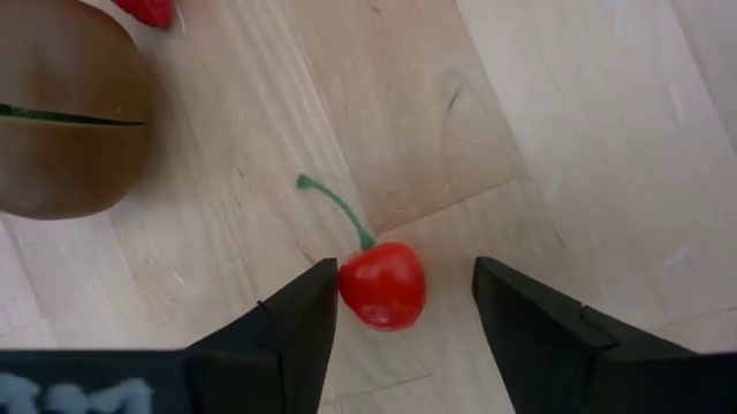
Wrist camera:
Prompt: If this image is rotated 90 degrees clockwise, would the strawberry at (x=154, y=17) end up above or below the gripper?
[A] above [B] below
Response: [A] above

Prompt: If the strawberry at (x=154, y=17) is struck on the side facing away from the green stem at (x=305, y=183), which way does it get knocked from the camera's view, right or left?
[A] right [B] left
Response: [A] right

